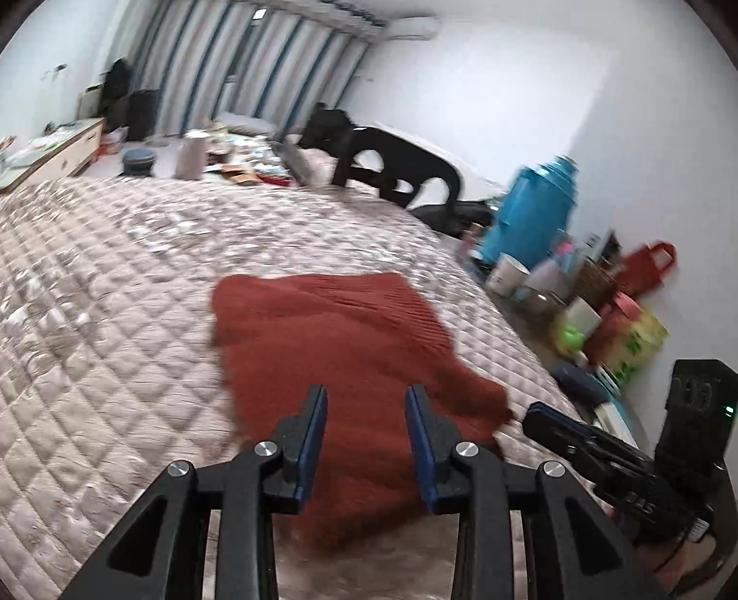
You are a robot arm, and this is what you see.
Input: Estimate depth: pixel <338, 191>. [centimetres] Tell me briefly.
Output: The depth of pixel <338, 191> is 62.7 cm.
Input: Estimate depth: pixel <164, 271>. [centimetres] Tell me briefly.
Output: The depth of pixel <164, 271> is 24.9 cm.
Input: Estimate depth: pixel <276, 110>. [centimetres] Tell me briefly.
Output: The depth of pixel <276, 110> is 333.4 cm.
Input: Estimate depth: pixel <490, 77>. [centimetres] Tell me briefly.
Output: The depth of pixel <490, 77> is 191.4 cm.
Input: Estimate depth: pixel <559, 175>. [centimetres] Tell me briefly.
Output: The depth of pixel <559, 175> is 56.7 cm.
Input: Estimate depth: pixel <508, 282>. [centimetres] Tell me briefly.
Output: The depth of pixel <508, 282> is 60.4 cm.
